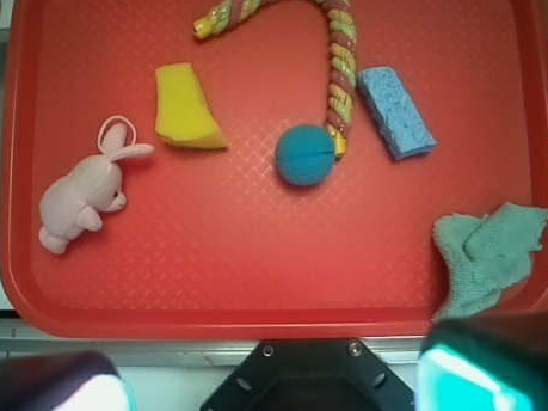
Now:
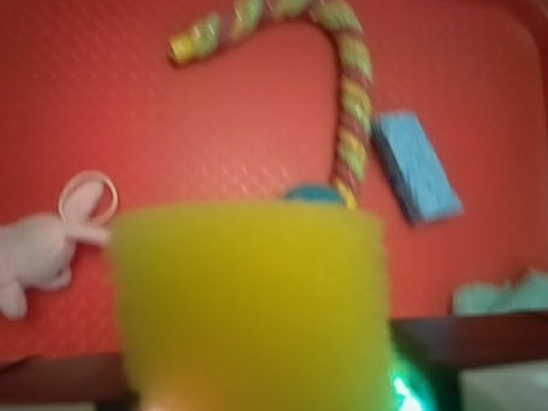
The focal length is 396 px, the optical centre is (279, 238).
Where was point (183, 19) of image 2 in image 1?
[203, 6]
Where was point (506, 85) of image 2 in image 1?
[480, 39]
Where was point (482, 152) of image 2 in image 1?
[458, 97]
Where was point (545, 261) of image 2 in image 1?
[521, 195]
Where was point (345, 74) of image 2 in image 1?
[333, 38]
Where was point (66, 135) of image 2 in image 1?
[118, 100]
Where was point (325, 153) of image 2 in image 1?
[319, 104]
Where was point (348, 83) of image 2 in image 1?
[335, 45]
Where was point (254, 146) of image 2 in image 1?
[262, 101]
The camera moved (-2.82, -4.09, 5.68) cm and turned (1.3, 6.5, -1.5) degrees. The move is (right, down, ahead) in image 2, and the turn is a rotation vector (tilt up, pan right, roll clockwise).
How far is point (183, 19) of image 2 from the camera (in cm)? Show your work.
Same point in image 1: (203, 6)
Lens distortion: too large to triangulate
Estimated depth ≈ 22.6 cm
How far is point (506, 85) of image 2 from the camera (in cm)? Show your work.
Same point in image 1: (480, 39)
Lens distortion: too large to triangulate
Estimated depth ≈ 26.0 cm
